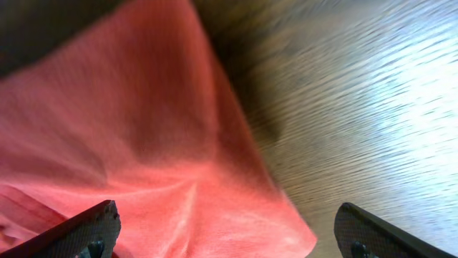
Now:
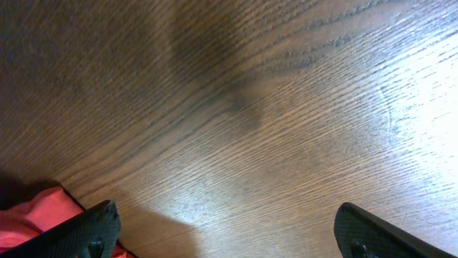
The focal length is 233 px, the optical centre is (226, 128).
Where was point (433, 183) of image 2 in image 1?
out of view
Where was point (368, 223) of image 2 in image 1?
on the gripper
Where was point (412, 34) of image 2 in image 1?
out of view
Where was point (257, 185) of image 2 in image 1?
[294, 160]
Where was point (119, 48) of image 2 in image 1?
out of view
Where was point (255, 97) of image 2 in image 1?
[322, 36]
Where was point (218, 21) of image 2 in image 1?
out of view
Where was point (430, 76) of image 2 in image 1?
out of view
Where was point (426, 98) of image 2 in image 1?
out of view
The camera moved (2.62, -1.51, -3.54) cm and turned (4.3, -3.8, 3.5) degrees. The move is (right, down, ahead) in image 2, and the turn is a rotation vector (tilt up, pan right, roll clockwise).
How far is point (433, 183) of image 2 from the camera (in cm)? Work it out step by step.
Same point in image 1: out of view, so can't triangulate
Depth by eye: about 13.8 cm
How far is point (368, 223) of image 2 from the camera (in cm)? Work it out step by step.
Same point in image 1: it moves with the camera, so can't triangulate
Depth by eye: about 7.4 cm
